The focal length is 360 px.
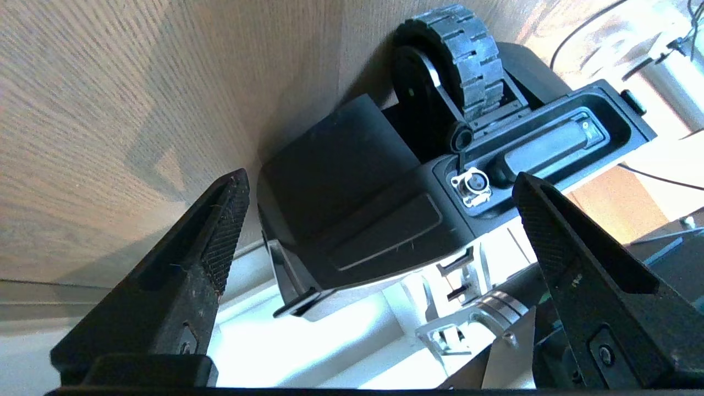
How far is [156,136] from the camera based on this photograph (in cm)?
36.1

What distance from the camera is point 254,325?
3.832ft

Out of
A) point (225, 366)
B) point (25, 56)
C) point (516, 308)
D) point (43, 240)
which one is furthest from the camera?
point (225, 366)

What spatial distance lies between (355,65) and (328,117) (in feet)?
0.249

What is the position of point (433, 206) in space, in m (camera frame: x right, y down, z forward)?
(0.068, 0.001, 0.298)

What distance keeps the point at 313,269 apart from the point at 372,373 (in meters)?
0.889

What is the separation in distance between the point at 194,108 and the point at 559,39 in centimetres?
67.5

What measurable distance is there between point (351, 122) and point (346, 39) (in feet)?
0.285

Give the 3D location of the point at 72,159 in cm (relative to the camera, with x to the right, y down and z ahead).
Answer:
(-26.0, -4.3, 33.0)

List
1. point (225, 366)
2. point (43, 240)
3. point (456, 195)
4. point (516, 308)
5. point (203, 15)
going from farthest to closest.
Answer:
point (225, 366), point (43, 240), point (516, 308), point (456, 195), point (203, 15)

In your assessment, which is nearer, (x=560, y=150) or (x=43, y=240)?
(x=560, y=150)

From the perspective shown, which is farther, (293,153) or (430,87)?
(293,153)

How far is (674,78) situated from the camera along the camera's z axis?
1.229 meters

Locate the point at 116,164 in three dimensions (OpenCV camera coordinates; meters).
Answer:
(-0.243, -0.043, 0.367)

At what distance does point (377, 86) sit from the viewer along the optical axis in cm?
50.3

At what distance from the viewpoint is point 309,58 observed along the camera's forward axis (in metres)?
0.375

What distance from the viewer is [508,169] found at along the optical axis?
306mm

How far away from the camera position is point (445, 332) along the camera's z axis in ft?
2.086

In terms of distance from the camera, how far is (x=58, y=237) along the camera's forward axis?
44.2 centimetres

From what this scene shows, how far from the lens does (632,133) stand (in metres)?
0.327

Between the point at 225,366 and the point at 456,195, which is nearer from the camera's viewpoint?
the point at 456,195

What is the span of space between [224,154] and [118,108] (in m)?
0.161

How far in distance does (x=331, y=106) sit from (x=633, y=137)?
1.111ft
